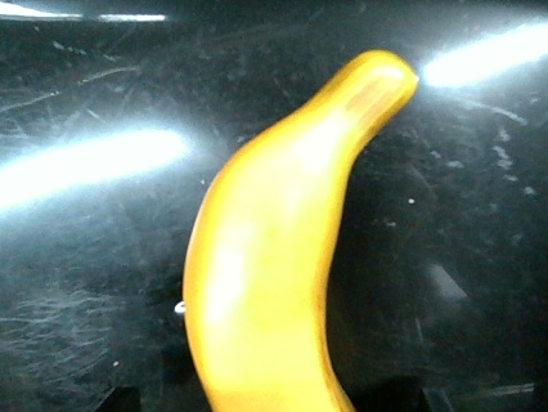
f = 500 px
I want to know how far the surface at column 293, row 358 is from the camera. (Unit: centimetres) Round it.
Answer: The surface at column 293, row 358 sits about 12 cm away.
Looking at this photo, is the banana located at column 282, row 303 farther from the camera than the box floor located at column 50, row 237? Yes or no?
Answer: No.
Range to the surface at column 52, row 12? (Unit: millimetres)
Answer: I'd say 154 mm.
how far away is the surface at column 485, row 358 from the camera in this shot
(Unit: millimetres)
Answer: 148 mm, roughly.
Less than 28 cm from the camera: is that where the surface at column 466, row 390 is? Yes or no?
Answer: Yes.
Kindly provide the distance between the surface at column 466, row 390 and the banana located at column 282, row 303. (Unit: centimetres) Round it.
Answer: About 8 cm, straight-line.
